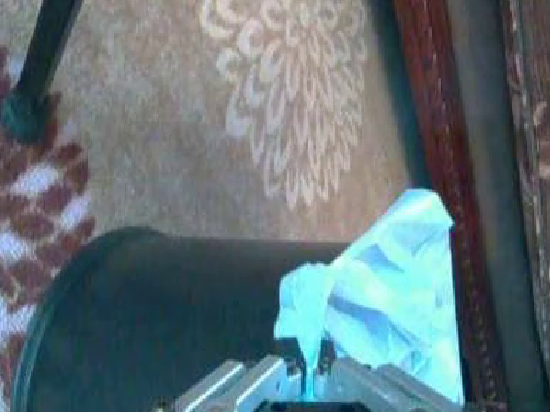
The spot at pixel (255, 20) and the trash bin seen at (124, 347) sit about 38.5 cm from each other.
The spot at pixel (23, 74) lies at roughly 31.7 cm from the camera.
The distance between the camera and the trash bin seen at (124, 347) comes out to 32.1 cm.
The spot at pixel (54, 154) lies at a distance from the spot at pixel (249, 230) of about 26.6 cm.
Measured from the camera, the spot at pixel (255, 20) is 59.9 cm away.
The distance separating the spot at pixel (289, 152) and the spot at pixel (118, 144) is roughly 28.6 cm.
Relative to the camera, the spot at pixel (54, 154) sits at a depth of 38.6 cm.
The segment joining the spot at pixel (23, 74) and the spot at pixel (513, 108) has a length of 68.1 cm.
